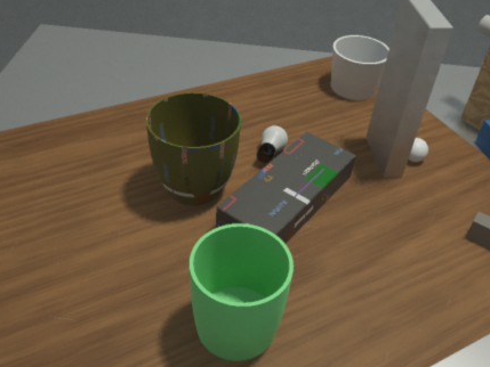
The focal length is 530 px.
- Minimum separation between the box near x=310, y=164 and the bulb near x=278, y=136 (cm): 1.1
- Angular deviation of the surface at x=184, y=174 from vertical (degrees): 6
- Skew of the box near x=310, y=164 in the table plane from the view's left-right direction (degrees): 52
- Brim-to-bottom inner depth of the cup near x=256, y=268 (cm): 6.0
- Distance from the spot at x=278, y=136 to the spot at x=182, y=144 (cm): 8.7
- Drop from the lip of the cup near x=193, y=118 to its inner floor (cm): 7.0
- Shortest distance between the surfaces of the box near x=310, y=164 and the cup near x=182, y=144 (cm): 1.3
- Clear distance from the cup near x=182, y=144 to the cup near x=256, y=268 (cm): 7.2
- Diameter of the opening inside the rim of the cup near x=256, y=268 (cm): 5.7
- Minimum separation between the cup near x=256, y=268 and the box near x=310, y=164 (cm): 2.8
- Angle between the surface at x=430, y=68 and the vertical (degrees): 0
